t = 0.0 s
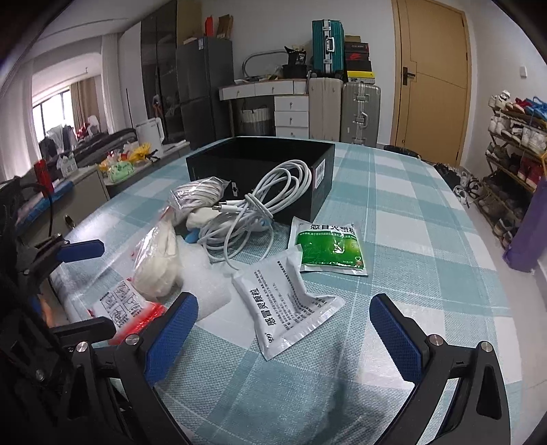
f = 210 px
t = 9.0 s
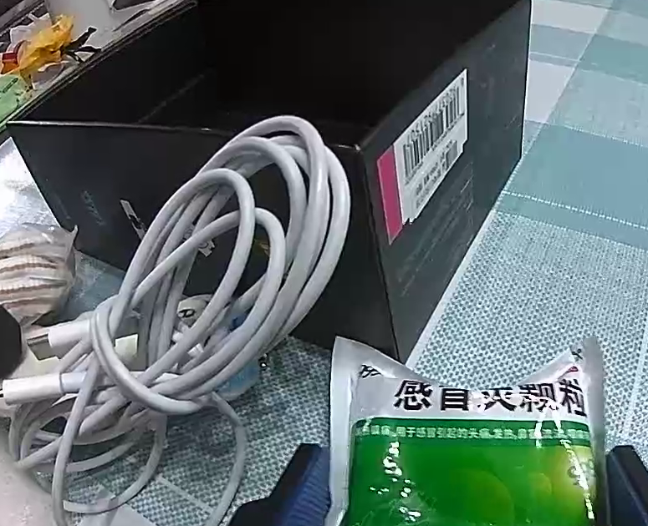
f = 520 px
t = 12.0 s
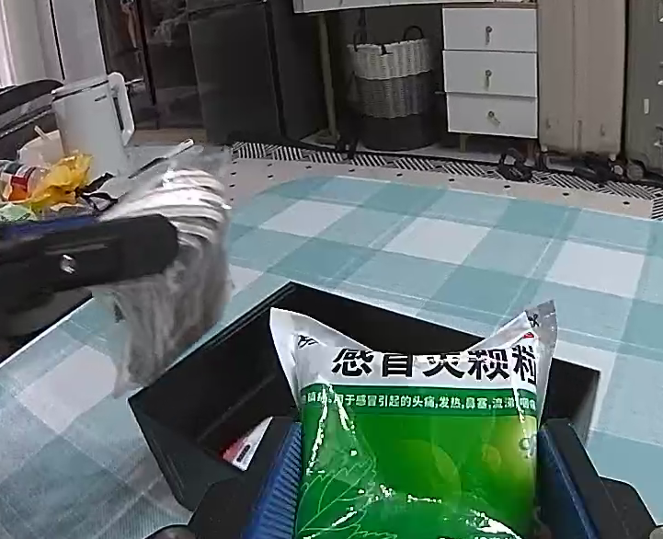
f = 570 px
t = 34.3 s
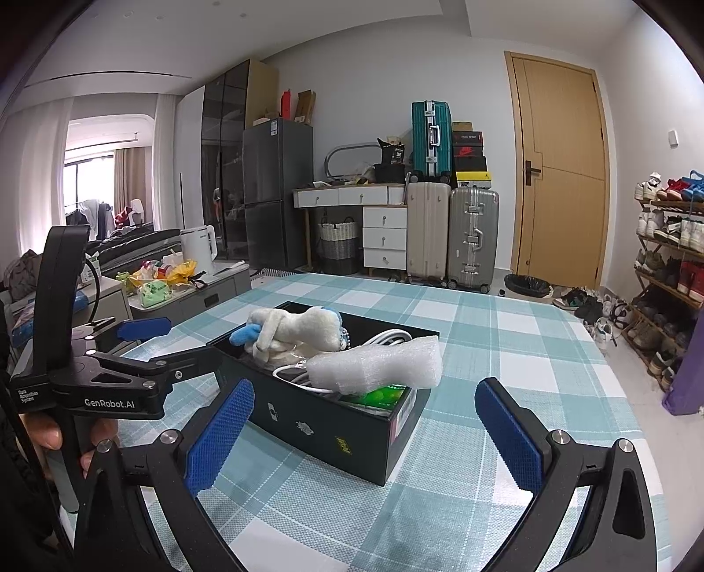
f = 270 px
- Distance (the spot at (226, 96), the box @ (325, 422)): 3.318 m.
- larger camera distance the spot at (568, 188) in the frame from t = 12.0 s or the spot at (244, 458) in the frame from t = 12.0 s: The spot at (568, 188) in the frame from t = 12.0 s.
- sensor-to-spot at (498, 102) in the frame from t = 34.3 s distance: 1.577 m.
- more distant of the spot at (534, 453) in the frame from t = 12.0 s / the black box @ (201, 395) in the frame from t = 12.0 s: The black box @ (201, 395) in the frame from t = 12.0 s.
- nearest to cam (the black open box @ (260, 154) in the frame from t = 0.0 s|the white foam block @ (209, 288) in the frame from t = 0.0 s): The white foam block.
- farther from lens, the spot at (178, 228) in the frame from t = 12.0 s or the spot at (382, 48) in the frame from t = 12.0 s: The spot at (382, 48) in the frame from t = 12.0 s.
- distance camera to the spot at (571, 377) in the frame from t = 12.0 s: 0.223 m.
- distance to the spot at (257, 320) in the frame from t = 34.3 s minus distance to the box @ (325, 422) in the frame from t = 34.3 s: 0.055 m.
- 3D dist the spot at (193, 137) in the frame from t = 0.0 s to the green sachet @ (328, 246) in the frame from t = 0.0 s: 2.642 m.
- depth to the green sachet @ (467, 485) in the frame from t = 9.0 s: 0.104 m.
